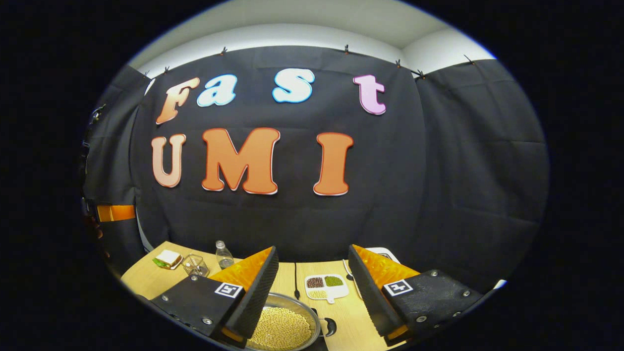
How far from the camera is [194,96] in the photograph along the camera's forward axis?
1.801 ft

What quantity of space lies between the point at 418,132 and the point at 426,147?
106 millimetres

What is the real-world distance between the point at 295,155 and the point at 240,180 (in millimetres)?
263

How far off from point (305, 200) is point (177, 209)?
0.675 metres

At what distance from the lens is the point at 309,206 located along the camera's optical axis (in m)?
0.676

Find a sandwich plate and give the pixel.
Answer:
[166, 259]

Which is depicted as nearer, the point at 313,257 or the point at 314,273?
the point at 314,273

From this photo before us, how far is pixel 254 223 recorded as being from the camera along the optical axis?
655mm

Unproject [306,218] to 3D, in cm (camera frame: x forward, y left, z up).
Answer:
(68.0, 2.6, -21.5)

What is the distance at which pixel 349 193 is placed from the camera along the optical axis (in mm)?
691

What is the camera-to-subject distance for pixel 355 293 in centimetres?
40.1

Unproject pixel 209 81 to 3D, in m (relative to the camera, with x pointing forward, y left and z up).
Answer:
(0.556, 0.529, 0.564)

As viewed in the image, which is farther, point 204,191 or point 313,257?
point 313,257

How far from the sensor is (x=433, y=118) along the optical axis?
647 mm

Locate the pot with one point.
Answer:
(283, 328)

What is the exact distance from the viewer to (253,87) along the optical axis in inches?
22.99

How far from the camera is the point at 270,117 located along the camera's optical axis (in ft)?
1.993

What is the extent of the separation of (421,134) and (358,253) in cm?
88.8
